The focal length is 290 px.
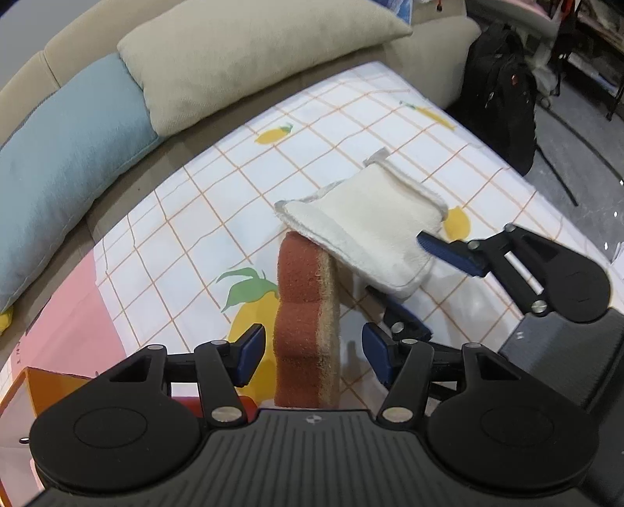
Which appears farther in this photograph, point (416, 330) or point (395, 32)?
point (395, 32)

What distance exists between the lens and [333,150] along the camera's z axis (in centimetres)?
30.3

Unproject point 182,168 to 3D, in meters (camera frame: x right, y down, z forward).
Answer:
(-0.168, -0.118, 0.333)

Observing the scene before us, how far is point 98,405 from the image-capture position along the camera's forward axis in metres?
0.051

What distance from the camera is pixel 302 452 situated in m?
0.049

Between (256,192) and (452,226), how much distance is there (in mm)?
198

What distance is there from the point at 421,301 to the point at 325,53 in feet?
1.194

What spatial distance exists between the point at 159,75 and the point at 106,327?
32.7 cm

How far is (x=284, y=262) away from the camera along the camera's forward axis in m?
0.176

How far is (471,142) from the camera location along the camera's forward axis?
295mm

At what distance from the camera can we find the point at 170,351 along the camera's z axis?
238 mm

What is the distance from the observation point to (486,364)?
0.079 metres

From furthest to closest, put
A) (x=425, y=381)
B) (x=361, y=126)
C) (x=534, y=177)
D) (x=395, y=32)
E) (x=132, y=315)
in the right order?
1. (x=534, y=177)
2. (x=395, y=32)
3. (x=361, y=126)
4. (x=132, y=315)
5. (x=425, y=381)

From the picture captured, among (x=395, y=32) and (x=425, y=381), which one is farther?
(x=395, y=32)

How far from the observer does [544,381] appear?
9.2 cm

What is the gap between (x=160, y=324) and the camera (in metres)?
0.250

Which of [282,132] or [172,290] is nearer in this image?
[172,290]

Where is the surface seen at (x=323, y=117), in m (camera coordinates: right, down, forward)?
(0.012, -0.175, 0.328)

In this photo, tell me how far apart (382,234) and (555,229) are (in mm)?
199

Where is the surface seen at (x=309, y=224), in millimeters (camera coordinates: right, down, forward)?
(-2, -23, 182)

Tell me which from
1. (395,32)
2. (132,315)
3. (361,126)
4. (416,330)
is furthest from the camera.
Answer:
(395,32)

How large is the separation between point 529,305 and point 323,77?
0.417m

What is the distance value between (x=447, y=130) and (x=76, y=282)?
51.0 cm
